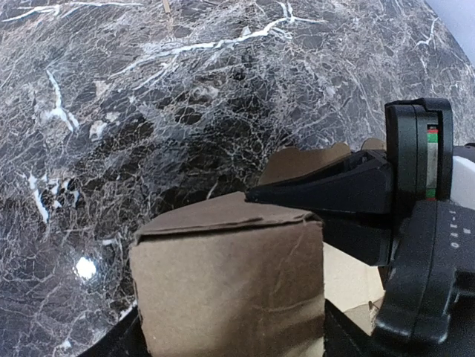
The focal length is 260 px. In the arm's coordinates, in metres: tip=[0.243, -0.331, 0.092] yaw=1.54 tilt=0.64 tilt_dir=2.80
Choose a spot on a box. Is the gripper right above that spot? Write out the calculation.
Box: at (231, 290)
Going straight down, the gripper lands at: (237, 314)
Offset right in the picture ≈ -0.008 m
Offset up in the picture ≈ 0.018 m
Picture right, in the arm's axes = (cos(yaw), sin(yaw)) = (cos(1.54), sin(1.54)) = (0.031, 1.000)
Picture up, in the arm's axes = (-sin(yaw), cos(yaw)) = (-1.000, 0.031)
Move = offset right * picture right + offset up * picture up = -0.008 * (0.031, 1.000) + 0.018 * (-1.000, 0.031) = (-0.018, -0.007) m
Target = tip + move = (0.243, -0.331) + (-0.018, -0.007) = (0.225, -0.338) m
Distance to move = sqrt((-0.018)^2 + (-0.007)^2) = 0.019 m
Lined up (within 0.02 m)? 0.019 < 0.02, so yes
